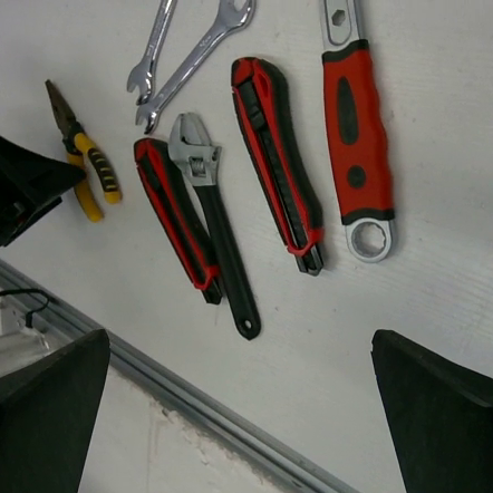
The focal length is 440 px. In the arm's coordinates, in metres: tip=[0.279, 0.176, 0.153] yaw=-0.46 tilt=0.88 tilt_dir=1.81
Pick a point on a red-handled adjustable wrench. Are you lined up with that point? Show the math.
Red-handled adjustable wrench: at (354, 123)
Spot straight below the gripper: (401, 263)
Gap right in the picture: about -0.029 m
Gap up in the picture: about 0.086 m
Picture right, in the arm's axes = (cos(yaw), sin(yaw)) = (cos(-0.46), sin(-0.46)) = (0.896, -0.444)
Picture up, in the arm's axes = (-sin(yaw), cos(yaw)) = (0.444, 0.896)
Move = gap right * picture right + gap up * picture up = -0.029 * (0.896, -0.444) + 0.086 * (0.444, 0.896) = (0.012, 0.090) m
Target = tip + move = (0.279, 0.176) + (0.012, 0.090) = (0.291, 0.266) m
Length of the move = sqrt(0.012^2 + 0.090^2) = 0.091 m
Lined up (within 0.02 m)? 0.091 >= 0.02, so no
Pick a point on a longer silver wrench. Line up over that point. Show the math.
Longer silver wrench: at (232, 19)
Spot straight below the gripper: (401, 263)
Gap right in the picture: about -0.130 m
Gap up in the picture: about 0.166 m
Picture right, in the arm's axes = (cos(yaw), sin(yaw)) = (cos(-0.46), sin(-0.46)) = (0.896, -0.444)
Picture up, in the arm's axes = (-sin(yaw), cos(yaw)) = (0.444, 0.896)
Move = gap right * picture right + gap up * picture up = -0.130 * (0.896, -0.444) + 0.166 * (0.444, 0.896) = (-0.043, 0.206) m
Target = tip + move = (0.279, 0.176) + (-0.043, 0.206) = (0.236, 0.382) m
Length of the move = sqrt((-0.043)^2 + 0.206^2) = 0.210 m
Lined up before the move (within 0.02 m)? 0.210 >= 0.02, so no
